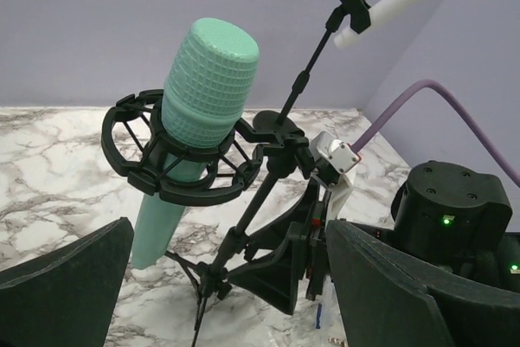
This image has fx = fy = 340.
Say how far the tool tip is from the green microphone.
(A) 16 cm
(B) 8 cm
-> B
